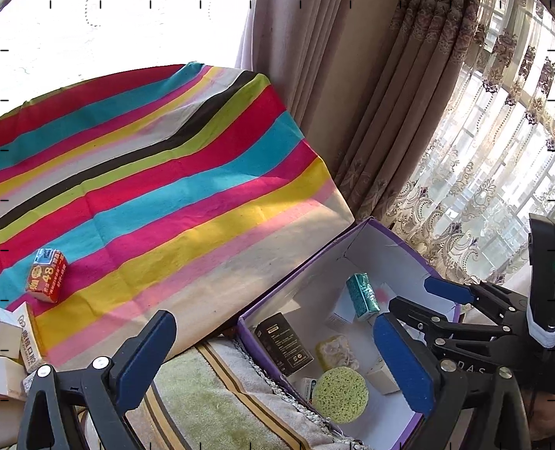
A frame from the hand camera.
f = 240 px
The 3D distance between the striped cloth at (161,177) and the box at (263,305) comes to 26.2 cm.
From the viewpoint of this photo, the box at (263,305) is 26.0 cm away.
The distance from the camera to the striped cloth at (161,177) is 35.7 cm.
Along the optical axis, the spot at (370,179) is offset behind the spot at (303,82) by 41.7 cm.
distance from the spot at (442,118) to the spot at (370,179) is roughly 43.6 cm
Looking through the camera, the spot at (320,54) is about 50.5 cm away.
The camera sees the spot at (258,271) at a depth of 27.5 cm.
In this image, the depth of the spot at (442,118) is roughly 75.4 cm.
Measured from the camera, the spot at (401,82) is 68.3 cm away.
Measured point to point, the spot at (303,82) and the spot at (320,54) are 9.9 cm apart.
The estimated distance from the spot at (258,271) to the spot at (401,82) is 86.4 cm.
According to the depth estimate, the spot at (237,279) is 26.1 cm from the camera.
